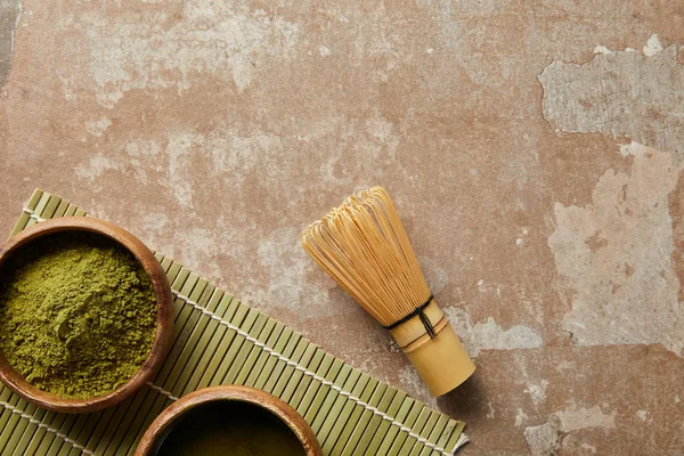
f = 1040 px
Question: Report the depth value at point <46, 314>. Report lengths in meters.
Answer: around 0.475 meters

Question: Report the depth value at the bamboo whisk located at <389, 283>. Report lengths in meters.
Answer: around 0.522 meters

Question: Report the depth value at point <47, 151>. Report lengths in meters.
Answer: around 0.553 meters

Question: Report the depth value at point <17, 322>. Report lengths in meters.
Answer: around 0.486 meters

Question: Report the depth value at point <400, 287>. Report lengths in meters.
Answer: around 0.523 meters

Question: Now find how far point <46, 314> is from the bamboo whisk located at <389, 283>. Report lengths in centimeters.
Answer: around 16.6 centimeters

